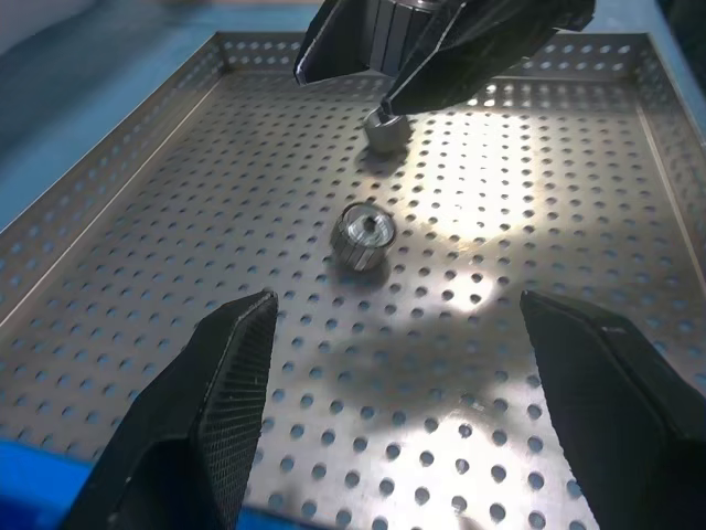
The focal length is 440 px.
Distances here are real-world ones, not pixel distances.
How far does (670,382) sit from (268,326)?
75 millimetres

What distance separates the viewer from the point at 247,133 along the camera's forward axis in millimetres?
376

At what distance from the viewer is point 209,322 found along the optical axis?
0.081m

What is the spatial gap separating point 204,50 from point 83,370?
0.340m

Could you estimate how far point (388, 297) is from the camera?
0.244 meters

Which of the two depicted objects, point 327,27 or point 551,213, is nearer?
point 327,27

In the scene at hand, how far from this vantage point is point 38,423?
0.216 metres

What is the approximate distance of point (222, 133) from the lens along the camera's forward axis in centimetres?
38.2

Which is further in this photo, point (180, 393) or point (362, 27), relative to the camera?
point (362, 27)

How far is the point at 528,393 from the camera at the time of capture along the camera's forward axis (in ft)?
0.654

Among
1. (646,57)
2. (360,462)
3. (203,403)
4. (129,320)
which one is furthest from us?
(646,57)

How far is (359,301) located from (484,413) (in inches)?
3.48

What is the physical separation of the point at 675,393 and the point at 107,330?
0.268 meters

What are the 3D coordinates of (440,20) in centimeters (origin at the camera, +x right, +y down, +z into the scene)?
(2.3, -6.6, 11.2)

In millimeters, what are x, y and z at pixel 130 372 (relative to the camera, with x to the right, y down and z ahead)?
(-119, 55, 229)

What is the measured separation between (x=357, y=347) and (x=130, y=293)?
149 millimetres

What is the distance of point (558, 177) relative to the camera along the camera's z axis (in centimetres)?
30.0

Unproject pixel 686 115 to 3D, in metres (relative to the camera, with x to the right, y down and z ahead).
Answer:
(0.225, -0.105, 0.285)

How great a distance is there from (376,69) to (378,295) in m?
0.125

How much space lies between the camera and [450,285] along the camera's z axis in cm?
24.7

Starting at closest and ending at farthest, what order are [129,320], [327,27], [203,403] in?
[203,403]
[327,27]
[129,320]

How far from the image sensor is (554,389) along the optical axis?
88mm

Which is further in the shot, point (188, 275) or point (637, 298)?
point (188, 275)
